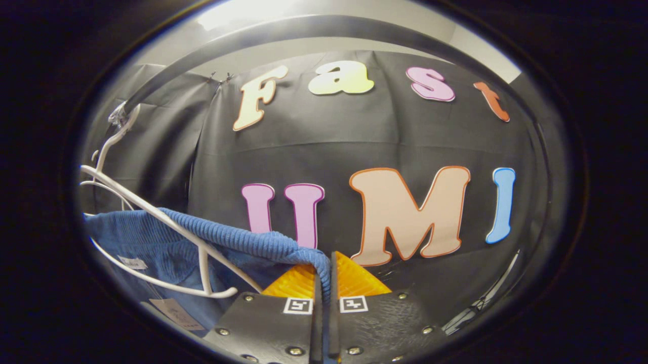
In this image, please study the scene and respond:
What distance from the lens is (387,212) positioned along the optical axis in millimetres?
366

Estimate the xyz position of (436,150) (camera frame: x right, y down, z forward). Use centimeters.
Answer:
(30.0, -10.8, 35.6)

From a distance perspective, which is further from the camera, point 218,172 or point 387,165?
point 218,172

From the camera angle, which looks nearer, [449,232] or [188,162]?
[449,232]

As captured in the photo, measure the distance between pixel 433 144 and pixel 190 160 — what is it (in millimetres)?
899

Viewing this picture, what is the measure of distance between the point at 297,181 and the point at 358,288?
0.389 m

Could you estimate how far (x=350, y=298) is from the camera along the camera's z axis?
6.5cm

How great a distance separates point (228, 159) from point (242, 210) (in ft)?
0.743

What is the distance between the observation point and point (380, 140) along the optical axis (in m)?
0.394

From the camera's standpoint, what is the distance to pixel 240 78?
2.055 feet

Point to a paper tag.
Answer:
[172,311]

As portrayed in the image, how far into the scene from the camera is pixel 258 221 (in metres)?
0.478

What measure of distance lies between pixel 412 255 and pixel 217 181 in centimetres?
70.7

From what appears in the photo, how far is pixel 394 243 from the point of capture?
0.362m

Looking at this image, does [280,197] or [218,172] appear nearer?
[280,197]

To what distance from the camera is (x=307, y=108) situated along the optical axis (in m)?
0.468

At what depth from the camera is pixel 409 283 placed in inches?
13.69

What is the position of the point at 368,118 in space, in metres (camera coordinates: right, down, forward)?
(0.124, -0.218, 0.413)
